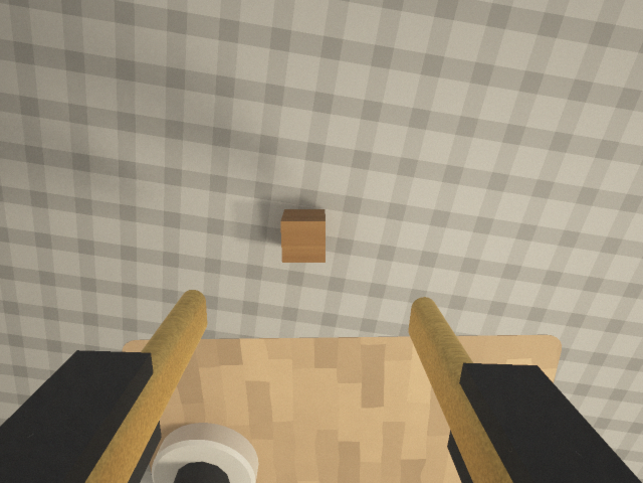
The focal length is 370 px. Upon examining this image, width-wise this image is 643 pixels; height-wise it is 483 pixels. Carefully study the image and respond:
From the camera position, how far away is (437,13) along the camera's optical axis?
21.4cm

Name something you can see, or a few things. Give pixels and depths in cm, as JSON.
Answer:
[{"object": "cube", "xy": [303, 235], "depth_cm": 23.0}]

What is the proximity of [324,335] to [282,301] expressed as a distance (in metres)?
0.043

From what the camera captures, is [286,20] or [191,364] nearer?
[286,20]

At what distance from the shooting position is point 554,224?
25.8 centimetres

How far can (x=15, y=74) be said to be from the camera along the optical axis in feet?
0.726

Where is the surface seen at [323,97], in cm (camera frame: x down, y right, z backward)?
(-8.8, 0.1, -22.8)

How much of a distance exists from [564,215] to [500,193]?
1.86 inches

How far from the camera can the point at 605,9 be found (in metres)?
0.214

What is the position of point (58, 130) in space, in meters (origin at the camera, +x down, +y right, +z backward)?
(-0.071, -0.169, -0.233)

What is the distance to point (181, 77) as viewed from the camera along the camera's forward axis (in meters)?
0.223

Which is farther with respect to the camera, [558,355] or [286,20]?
[558,355]

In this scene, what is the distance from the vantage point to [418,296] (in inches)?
10.89

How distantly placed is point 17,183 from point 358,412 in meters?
0.306

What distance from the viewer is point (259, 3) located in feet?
0.690

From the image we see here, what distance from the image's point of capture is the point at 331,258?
0.265 meters

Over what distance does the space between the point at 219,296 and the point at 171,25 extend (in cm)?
17.8
